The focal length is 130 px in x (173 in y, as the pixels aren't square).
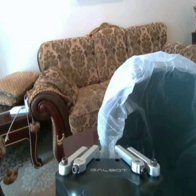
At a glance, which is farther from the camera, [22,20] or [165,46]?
[165,46]

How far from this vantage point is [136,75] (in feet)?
0.817

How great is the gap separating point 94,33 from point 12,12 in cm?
112.0

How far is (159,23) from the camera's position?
2.224 m

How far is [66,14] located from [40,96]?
3.907 feet

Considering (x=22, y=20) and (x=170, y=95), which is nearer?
(x=170, y=95)

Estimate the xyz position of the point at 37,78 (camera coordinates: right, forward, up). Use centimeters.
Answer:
(-76.4, 167.9, 18.1)

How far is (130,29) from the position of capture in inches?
82.41

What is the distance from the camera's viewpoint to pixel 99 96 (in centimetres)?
151.4

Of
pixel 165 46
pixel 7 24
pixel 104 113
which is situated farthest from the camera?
pixel 165 46

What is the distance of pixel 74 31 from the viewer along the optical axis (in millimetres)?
2074

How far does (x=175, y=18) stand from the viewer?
264.0 centimetres

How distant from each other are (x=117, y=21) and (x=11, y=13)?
1.581 m

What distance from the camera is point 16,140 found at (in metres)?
1.347

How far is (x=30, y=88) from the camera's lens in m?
1.590

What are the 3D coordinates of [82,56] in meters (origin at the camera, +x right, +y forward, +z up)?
(-0.218, 1.872, 0.438)

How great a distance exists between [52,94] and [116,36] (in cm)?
122.7

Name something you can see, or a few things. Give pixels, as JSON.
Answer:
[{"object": "white bag liner", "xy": [128, 94]}]
